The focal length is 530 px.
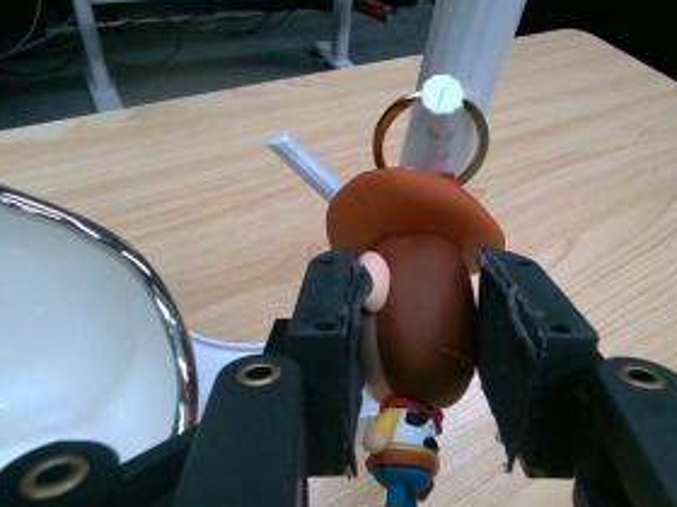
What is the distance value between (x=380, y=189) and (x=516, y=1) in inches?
1.99

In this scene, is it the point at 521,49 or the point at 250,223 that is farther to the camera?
the point at 521,49

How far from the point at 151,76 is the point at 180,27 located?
0.361 m

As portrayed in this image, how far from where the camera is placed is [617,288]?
11.29 inches

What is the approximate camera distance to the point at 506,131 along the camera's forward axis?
1.288 feet

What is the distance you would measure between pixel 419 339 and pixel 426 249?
0.079 feet

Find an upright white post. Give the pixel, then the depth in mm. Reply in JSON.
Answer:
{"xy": [477, 27], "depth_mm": 116}

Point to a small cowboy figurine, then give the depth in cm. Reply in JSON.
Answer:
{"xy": [417, 324], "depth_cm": 9.6}

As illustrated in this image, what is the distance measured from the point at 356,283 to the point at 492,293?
0.080 feet

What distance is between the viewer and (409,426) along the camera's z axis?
88mm

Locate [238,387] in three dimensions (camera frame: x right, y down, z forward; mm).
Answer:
(-13, 17, 67)

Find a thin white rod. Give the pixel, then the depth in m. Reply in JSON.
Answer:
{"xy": [308, 170], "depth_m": 0.167}

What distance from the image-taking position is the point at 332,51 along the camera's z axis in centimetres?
178.4

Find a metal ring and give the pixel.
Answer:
(431,136)

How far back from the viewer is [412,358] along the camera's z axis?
0.094m

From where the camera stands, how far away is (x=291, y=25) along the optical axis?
2.035m

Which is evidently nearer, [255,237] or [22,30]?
[255,237]

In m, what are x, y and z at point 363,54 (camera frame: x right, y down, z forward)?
(0.097, -0.737, 1.949)

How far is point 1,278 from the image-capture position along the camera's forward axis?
0.556 ft

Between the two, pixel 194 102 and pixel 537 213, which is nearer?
pixel 537 213

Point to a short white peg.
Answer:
(441, 97)

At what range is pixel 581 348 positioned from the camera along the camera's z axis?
7.1 cm
